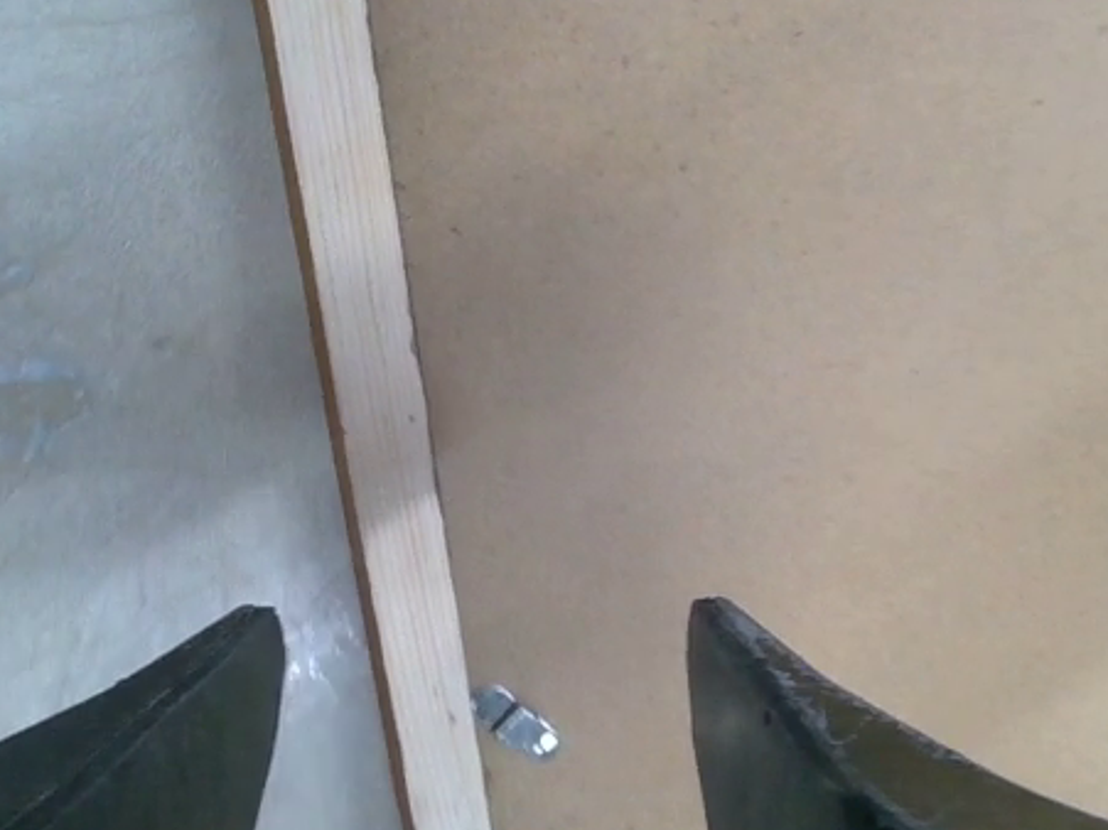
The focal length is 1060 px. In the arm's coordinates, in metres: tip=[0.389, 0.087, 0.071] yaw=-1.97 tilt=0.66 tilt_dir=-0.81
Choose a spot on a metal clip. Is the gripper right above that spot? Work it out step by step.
Metal clip: pixel (507, 718)
Where the gripper would land: (407, 507)
Error right in the image ≈ 0.021 m
Error up in the image ≈ -0.049 m
Image right, in the arm's axes = (cos(yaw), sin(yaw)) = (cos(-1.97), sin(-1.97)) = (-0.389, -0.921)
Image up, in the arm's axes = (-sin(yaw), cos(yaw)) = (0.921, -0.389)
Move = error right · image right + error up · image up = 0.021 · (-0.389, -0.921) + (-0.049) · (0.921, -0.389) = (-0.053, 0.000) m
Goal = tip + move = (0.389, 0.087) + (-0.053, 0.000) = (0.336, 0.087) m
Length of the move = √((-0.053)² + 0.000²) = 0.053 m
Lined up (within 0.02 m)? 0.053 ≥ 0.02, so no
